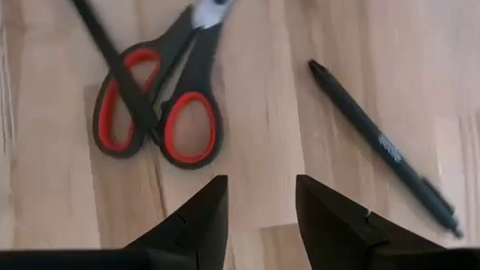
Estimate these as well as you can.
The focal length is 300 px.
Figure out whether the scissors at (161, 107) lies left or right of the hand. Left.
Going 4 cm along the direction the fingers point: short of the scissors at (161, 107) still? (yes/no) Yes.
